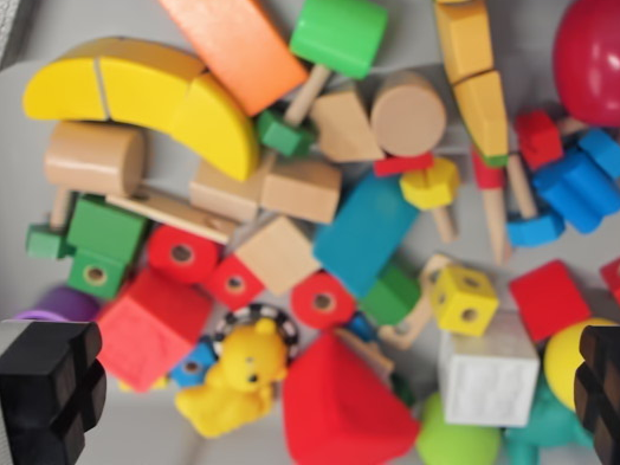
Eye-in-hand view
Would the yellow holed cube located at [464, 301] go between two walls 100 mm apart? Yes
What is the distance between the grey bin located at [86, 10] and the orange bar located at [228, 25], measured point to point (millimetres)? 90
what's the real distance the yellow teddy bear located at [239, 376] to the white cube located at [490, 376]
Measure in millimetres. 168
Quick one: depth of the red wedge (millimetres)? 380
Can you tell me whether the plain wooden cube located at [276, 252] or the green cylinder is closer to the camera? green cylinder
